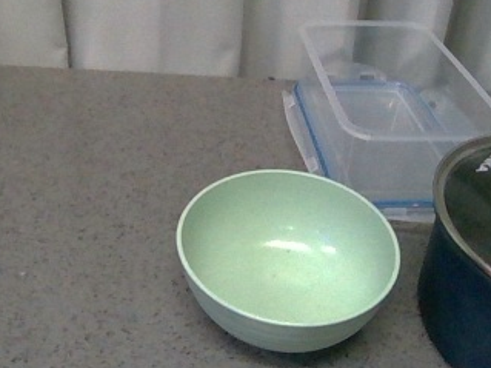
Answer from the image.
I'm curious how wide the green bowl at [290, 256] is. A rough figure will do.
13 cm
